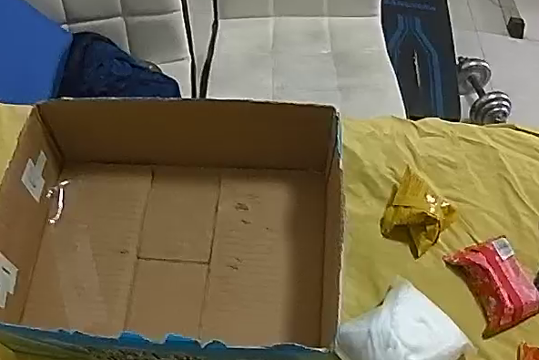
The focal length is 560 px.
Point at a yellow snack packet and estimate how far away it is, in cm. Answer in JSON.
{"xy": [418, 210], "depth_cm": 58.0}
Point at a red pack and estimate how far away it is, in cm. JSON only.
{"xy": [489, 267], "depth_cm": 56.1}
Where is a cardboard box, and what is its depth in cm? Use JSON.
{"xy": [165, 234], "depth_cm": 58.9}
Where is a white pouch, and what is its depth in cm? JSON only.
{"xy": [402, 341], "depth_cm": 49.4}
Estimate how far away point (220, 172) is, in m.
0.63
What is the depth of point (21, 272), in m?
0.54
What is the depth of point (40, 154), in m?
0.57
